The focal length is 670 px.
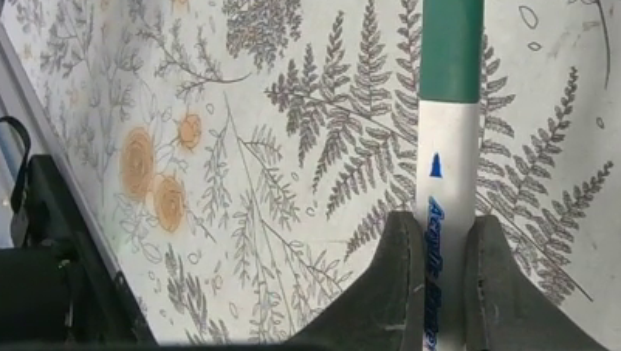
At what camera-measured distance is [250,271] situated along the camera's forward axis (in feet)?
0.97

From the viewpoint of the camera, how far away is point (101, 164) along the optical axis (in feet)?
1.36

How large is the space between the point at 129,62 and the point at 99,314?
0.14m

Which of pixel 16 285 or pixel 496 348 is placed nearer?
pixel 496 348

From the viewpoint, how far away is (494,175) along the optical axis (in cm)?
19.4

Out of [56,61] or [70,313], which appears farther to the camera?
[56,61]

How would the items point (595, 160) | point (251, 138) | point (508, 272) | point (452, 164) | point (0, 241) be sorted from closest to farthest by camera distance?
point (508, 272), point (452, 164), point (595, 160), point (251, 138), point (0, 241)

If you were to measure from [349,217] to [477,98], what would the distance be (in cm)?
12.4

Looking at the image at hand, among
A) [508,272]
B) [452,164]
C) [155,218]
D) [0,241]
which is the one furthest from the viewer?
[0,241]

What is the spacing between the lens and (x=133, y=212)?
38.0cm

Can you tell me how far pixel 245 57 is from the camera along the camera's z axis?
0.985ft

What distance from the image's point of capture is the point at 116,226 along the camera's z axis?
1.295 feet

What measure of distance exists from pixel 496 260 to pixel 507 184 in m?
0.09

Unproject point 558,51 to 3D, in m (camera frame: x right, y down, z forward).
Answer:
(0.069, -0.035, 0.177)

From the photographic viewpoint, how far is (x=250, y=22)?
29.8 cm

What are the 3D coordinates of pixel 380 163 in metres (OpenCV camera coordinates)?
(0.025, -0.004, 0.233)

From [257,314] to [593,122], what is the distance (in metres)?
0.17

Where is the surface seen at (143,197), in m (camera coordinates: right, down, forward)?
(-0.083, 0.011, 0.372)

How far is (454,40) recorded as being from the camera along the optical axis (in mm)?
124

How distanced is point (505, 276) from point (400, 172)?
0.414 ft

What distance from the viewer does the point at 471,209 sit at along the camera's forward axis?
0.428 feet

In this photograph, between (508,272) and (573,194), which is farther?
(573,194)

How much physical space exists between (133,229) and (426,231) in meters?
0.28
